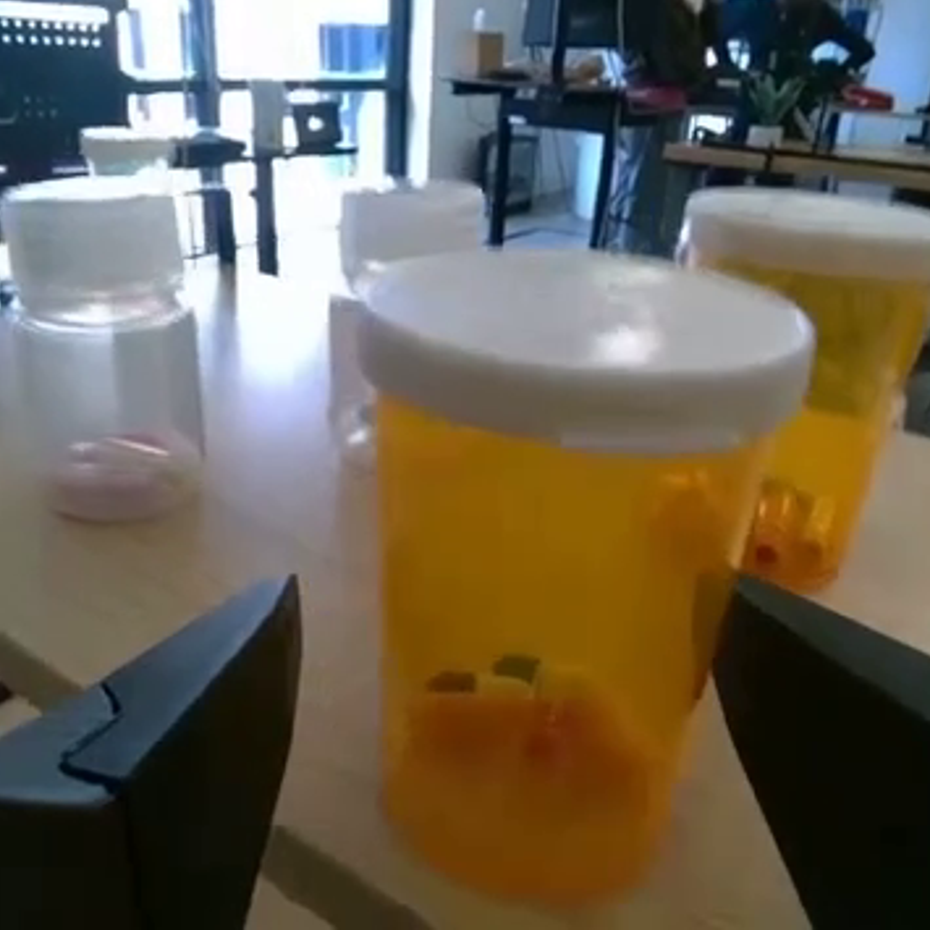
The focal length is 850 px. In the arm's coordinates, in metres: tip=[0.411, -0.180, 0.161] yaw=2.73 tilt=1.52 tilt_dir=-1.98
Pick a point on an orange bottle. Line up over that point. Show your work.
Orange bottle: pixel (585, 551)
Where the gripper would land: (517, 602)
Error right in the picture ≈ 0.003 m
Error up in the picture ≈ -0.026 m, after correcting for the viewing angle (in raw pixels, the point is above the landing spot)
Picture right, in the arm's axes = (cos(yaw), sin(yaw)) = (cos(2.73), sin(2.73)) = (-0.916, 0.400)
Picture up, in the arm's axes = (-sin(yaw), cos(yaw)) = (-0.400, -0.916)
Move = error right × picture right + error up × picture up = 0.003 × (-0.916, 0.400) + (-0.026) × (-0.400, -0.916) = (0.008, 0.025) m
Goal = tip + move = (0.411, -0.180) + (0.008, 0.025) = (0.419, -0.155) m
Length of the move = √(0.008² + 0.025²) = 0.026 m
Lined up to begin with (within 0.02 m)? 0.026 ≥ 0.02, so no
